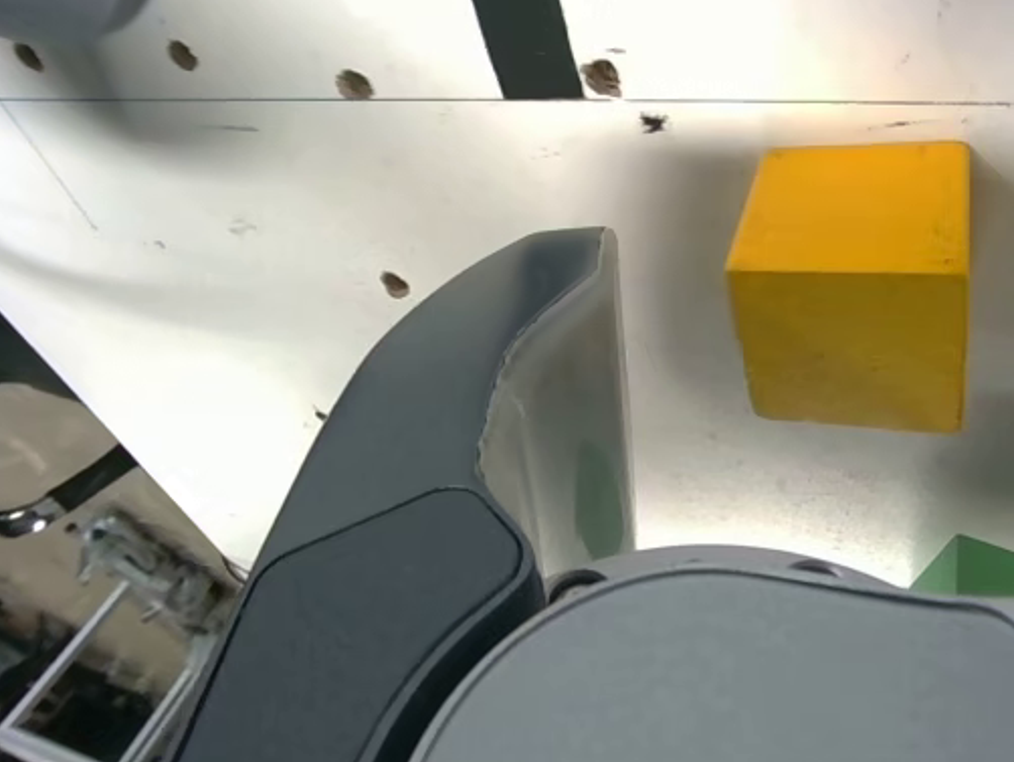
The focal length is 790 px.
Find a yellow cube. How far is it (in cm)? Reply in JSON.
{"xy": [851, 288], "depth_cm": 13.3}
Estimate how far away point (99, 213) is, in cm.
26.5
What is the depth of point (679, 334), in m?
0.213
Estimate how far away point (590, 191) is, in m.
0.189
